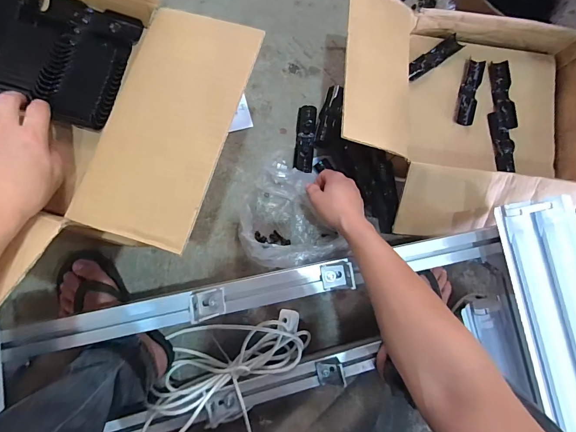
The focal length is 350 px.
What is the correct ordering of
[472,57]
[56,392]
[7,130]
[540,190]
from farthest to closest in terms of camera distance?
[472,57], [540,190], [56,392], [7,130]

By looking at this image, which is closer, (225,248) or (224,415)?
(224,415)

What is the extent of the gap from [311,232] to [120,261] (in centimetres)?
34.6

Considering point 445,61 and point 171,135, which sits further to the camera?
point 445,61

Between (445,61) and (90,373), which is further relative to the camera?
(445,61)

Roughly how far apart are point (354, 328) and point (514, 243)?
1.006ft

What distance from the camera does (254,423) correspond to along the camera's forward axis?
634 millimetres

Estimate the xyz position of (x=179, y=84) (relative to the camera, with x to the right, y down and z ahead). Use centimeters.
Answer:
(-11.9, -14.6, 38.0)

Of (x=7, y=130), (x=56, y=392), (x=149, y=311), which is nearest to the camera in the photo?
(x=7, y=130)

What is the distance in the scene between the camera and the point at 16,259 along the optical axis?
34.7 cm

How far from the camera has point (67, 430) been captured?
0.38 meters

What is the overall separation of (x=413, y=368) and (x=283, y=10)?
0.69 metres

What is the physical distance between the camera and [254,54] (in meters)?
0.38

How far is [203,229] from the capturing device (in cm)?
67.4

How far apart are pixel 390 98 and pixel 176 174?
353 mm

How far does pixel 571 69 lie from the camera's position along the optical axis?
0.61m

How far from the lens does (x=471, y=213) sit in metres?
0.58

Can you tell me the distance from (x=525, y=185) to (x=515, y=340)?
25.2 centimetres

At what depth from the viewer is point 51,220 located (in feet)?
1.23

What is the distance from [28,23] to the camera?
450 millimetres

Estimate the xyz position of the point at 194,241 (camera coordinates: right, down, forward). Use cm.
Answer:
(-17.2, 4.6, 66.3)

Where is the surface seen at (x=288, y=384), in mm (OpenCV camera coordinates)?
(3, 283, 614)

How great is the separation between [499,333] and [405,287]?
312 mm
